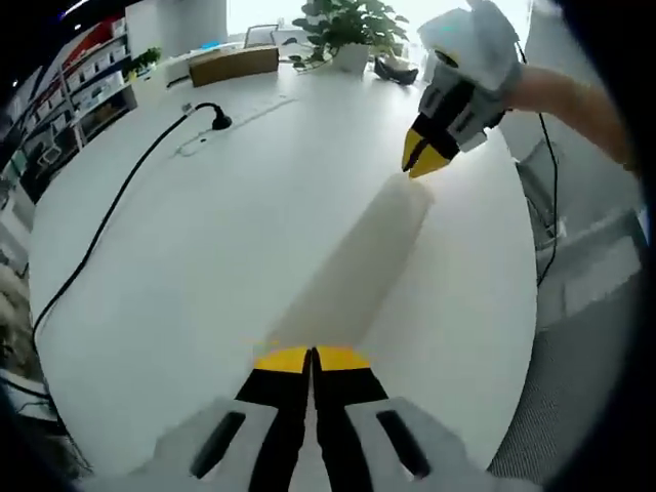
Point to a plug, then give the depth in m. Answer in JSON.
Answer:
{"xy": [218, 120], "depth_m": 0.302}

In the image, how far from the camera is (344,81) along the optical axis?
1.710ft

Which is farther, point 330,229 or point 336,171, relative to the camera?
point 336,171

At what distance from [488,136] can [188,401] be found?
910 mm

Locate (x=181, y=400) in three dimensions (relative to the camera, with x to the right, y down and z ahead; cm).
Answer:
(-11.5, 12.7, 12.0)

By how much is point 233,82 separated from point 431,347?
2.536ft

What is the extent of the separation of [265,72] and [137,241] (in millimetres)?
691

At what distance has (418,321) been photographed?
176mm

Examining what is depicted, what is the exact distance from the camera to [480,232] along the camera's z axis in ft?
0.798

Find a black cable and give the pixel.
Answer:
[111,210]

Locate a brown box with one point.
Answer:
(234, 65)

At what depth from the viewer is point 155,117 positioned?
14.69 inches

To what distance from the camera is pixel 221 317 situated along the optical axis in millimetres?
165

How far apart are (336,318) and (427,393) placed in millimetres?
111

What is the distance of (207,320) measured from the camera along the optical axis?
162mm

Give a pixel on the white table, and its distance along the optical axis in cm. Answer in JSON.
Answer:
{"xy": [205, 256], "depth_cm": 19.2}

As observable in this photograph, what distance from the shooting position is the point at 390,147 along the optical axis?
31.8 cm

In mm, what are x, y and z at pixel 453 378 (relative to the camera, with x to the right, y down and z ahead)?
(125, 122, 147)

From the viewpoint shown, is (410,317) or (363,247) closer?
(410,317)

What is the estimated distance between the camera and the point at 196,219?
21.3cm

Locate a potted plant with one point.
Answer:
[349, 31]
